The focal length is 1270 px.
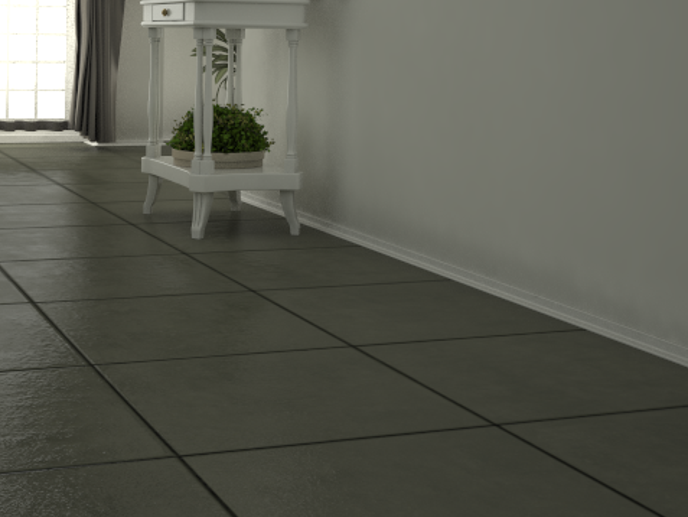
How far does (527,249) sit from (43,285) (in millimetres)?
1271

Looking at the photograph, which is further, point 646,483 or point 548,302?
point 548,302

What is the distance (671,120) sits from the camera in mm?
2836

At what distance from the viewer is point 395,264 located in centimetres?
388

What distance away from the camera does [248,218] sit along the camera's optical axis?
15.5 feet

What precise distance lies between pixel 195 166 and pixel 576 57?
1.53 metres

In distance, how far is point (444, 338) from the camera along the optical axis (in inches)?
118

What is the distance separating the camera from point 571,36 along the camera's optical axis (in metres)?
3.13

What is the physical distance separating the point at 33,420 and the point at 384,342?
0.92 m

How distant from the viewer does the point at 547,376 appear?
8.87ft

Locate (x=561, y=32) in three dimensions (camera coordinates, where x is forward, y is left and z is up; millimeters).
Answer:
(3169, -539, 555)

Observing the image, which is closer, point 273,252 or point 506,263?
point 506,263

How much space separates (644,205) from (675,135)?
0.19m

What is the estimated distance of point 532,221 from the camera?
3353 mm

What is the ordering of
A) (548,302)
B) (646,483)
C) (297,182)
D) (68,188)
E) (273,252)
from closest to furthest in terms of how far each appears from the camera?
1. (646,483)
2. (548,302)
3. (273,252)
4. (297,182)
5. (68,188)

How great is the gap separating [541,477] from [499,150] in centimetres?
150

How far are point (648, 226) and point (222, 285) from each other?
115 centimetres

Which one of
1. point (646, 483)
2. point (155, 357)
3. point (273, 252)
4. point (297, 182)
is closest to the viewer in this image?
point (646, 483)

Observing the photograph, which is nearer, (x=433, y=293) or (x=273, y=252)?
(x=433, y=293)

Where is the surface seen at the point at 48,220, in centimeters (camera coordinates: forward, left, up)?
(454, 106, 13)

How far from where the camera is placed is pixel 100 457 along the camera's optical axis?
2.10m

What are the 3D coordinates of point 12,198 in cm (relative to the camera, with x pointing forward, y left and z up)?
(508, 133, 23)

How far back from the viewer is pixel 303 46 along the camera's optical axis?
462cm
